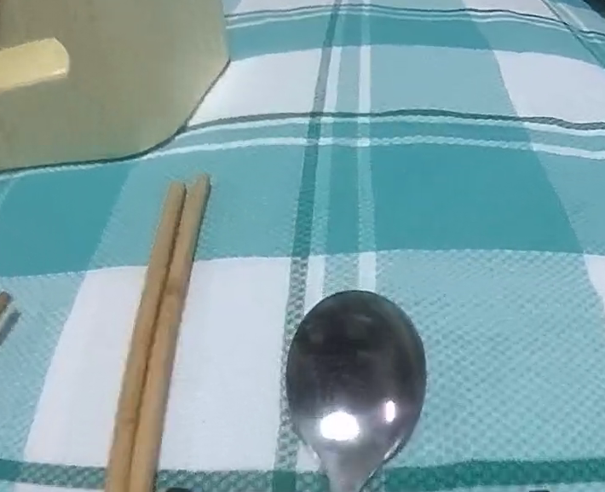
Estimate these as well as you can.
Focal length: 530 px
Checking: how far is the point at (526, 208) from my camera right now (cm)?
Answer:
18.4
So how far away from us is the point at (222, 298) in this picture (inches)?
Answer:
6.4
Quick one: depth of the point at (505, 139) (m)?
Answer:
0.219
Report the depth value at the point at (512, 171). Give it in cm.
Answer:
20.1
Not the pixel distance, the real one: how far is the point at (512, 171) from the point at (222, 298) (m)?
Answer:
0.126
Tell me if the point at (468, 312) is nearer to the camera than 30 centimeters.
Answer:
Yes
